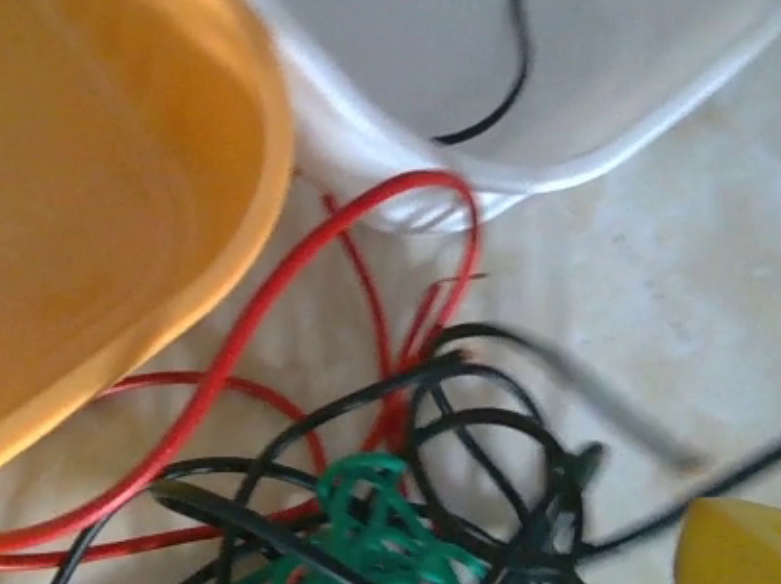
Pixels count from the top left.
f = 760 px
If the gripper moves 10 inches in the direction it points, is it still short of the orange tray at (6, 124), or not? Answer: no
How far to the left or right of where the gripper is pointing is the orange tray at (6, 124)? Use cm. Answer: It comes to 8.6 centimeters to the left.
